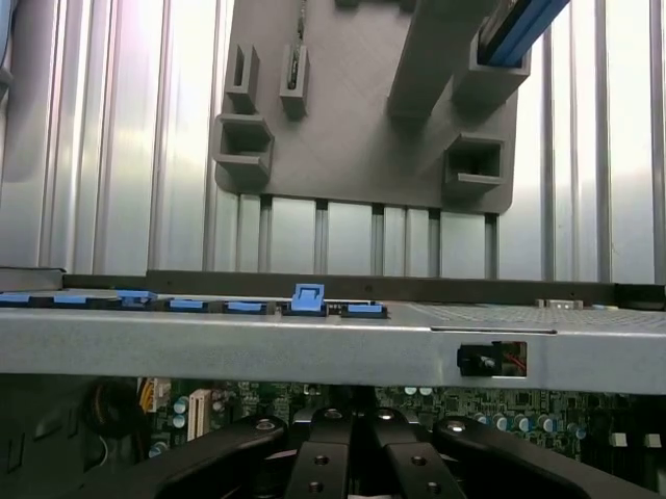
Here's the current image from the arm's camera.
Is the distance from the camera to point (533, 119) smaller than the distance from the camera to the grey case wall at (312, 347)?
No.
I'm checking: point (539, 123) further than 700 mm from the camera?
No.
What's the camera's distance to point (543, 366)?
Depth: 11.5 cm.
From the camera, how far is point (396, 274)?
Point (396, 274) sits about 28.4 cm away.
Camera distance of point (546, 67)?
Around 29.6 cm.
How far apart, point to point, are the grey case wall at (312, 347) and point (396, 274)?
I'd say 17.6 cm.
